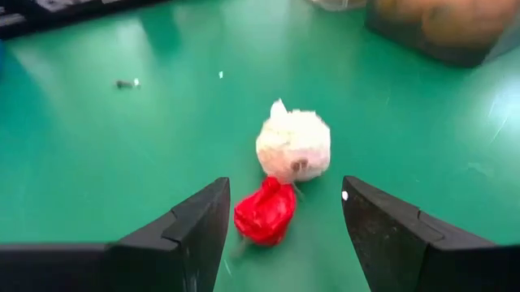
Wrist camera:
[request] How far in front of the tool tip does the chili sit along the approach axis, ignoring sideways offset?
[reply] Around 13mm.
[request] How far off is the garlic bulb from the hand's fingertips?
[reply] Around 40mm.
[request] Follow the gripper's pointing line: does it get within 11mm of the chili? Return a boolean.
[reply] False
